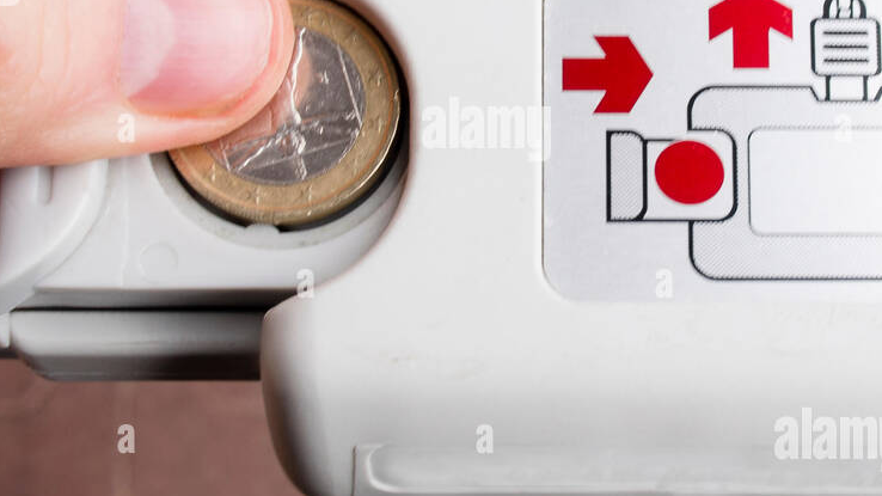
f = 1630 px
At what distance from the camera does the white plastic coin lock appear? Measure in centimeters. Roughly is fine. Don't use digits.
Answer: Sixteen centimetres
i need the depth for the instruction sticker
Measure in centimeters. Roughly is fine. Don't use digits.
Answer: Sixteen centimetres
